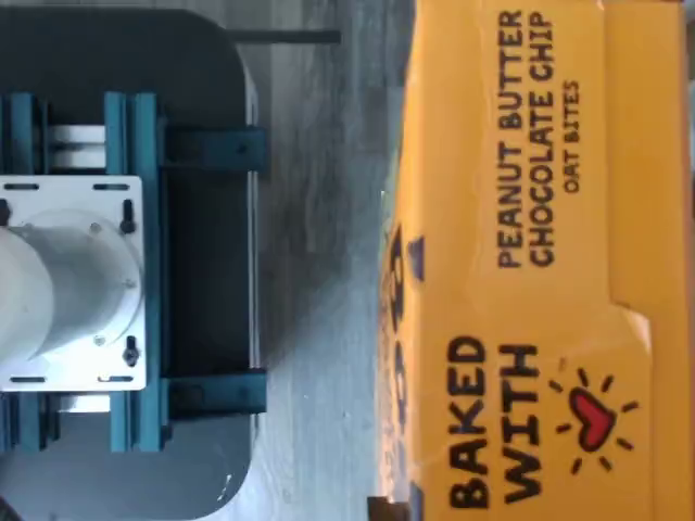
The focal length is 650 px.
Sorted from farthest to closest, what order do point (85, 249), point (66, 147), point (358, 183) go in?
point (358, 183) > point (66, 147) > point (85, 249)

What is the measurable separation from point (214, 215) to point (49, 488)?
1.052 ft

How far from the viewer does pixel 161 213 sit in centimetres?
60.2

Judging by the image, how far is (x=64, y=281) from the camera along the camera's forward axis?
0.476 m

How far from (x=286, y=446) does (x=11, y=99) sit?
1.988 ft

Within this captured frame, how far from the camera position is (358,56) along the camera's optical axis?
97.3 centimetres

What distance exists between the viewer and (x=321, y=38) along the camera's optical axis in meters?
0.971

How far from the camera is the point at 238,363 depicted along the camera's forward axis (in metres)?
0.656

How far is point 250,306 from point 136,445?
165 mm

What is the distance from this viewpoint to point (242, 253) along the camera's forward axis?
25.67 inches

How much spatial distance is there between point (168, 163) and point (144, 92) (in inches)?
3.53

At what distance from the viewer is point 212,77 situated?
2.108 ft

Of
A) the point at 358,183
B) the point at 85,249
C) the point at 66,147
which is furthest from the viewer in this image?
the point at 358,183

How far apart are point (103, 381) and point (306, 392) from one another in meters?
0.441

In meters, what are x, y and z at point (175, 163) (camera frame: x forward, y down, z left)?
(0.608, -0.101, 0.168)

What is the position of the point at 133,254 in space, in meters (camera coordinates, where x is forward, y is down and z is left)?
(0.562, -0.015, 0.191)

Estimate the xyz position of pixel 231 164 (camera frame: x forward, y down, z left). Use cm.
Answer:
(62.3, -10.3, 11.9)

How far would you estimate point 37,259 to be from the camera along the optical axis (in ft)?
1.483

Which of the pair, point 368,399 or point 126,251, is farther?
point 368,399

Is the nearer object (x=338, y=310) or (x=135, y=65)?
(x=135, y=65)

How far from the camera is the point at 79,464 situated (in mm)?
659

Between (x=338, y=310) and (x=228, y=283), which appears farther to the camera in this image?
(x=338, y=310)

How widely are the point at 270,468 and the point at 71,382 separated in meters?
0.473
